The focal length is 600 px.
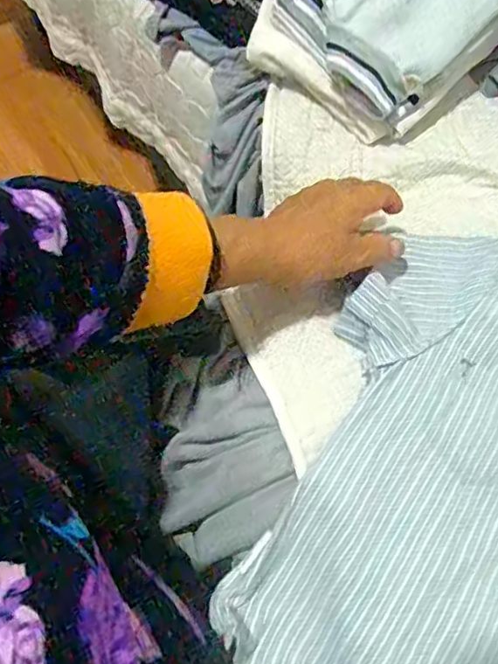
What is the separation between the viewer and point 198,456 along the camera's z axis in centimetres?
44.6

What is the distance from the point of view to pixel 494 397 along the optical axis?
435mm

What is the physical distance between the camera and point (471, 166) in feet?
1.75

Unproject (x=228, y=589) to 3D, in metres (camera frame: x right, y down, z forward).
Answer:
(-0.013, 0.164, 0.394)

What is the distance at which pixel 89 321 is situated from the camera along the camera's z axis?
31.5 centimetres

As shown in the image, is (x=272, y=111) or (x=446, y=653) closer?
(x=446, y=653)

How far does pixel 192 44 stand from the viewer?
0.62 m

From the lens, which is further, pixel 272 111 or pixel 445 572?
pixel 272 111

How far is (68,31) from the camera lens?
81.1 cm

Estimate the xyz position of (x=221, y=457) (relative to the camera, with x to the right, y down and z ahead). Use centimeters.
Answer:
(-1.9, 8.9, 43.5)

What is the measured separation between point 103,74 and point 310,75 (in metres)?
0.36

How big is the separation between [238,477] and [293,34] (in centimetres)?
38.9

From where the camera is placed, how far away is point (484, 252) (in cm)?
46.9

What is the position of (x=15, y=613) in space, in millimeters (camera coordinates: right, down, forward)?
(-78, 94, 209)

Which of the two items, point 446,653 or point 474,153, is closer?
point 446,653

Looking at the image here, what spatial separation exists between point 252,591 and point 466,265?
28.5 centimetres

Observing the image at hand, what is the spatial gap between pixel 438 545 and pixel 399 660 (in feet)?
0.23

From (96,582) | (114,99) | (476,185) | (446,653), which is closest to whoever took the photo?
(96,582)

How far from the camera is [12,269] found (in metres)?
0.28

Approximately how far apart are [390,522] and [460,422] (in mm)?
87

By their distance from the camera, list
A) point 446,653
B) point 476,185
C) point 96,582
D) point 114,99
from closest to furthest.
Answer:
point 96,582 < point 446,653 < point 476,185 < point 114,99

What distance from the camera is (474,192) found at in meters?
0.53

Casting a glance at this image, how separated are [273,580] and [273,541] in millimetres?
25
